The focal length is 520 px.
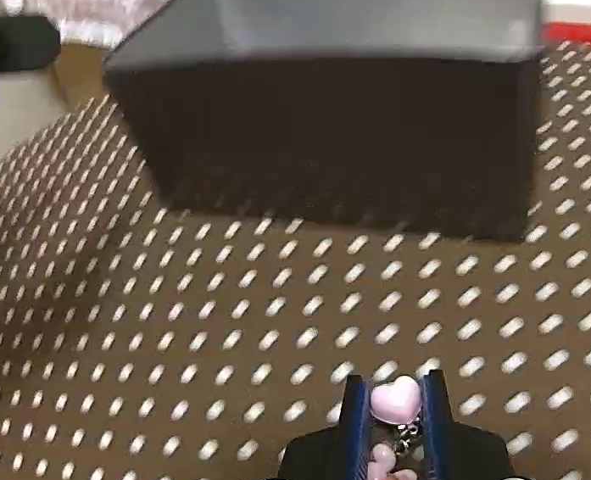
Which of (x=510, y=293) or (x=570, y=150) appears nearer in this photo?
(x=510, y=293)

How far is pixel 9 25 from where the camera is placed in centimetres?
12.5

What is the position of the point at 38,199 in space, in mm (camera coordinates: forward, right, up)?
(252, -136, 22)

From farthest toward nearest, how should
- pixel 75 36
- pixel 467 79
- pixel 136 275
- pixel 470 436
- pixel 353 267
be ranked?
pixel 75 36
pixel 136 275
pixel 353 267
pixel 467 79
pixel 470 436

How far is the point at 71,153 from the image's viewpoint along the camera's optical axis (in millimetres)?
275

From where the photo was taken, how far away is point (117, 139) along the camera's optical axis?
0.878ft

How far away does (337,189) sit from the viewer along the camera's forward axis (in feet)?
0.556

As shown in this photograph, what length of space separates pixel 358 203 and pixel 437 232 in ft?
0.091

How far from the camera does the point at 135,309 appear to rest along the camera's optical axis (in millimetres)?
182

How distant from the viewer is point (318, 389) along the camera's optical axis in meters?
0.143

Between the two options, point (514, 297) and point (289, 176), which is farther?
point (289, 176)

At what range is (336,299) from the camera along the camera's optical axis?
163mm

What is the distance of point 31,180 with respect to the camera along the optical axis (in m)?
0.266

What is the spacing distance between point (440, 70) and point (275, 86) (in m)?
0.048

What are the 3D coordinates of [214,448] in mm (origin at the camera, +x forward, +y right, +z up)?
(140, -25, -58)

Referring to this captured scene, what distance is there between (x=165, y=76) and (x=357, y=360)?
0.105 meters

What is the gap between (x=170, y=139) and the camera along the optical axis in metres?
0.180

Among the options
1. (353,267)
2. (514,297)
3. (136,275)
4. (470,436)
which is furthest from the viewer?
(136,275)

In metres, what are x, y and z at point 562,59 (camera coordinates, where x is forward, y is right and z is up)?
(0.229, 0.130, 0.094)

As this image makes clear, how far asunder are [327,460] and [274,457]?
0.053 metres

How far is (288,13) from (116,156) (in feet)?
0.360

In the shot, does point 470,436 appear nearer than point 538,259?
Yes

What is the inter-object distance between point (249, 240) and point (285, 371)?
0.057m
